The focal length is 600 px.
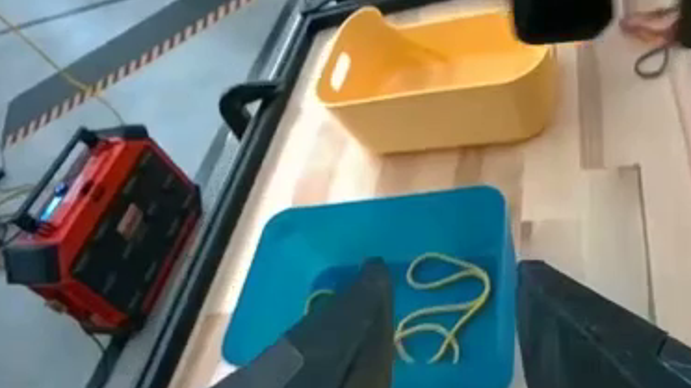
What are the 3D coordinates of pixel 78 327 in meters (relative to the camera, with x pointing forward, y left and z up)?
(1.951, 0.820, -0.413)

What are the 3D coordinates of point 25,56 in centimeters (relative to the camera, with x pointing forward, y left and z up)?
(375.0, 190.6, 82.6)

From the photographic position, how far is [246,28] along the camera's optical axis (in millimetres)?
2783

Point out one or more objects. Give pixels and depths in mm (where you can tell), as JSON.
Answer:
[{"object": "yellow basket", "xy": [437, 75]}, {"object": "blue basket", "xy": [381, 234], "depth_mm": 450}]

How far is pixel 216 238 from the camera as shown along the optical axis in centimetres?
55.9

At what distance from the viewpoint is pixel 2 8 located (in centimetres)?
463.1

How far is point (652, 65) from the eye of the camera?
481 millimetres

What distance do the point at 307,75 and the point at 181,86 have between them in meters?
2.119

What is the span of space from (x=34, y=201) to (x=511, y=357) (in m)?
1.585

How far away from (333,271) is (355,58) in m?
0.215

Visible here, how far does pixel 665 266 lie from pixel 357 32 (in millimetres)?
349

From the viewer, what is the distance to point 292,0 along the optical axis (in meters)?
2.778

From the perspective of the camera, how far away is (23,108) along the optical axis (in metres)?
3.260

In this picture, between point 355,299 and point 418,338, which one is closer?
point 355,299

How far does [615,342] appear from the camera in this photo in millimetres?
70

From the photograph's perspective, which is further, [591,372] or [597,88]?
[597,88]

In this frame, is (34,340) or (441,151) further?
(34,340)

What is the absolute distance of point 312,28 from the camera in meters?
0.745
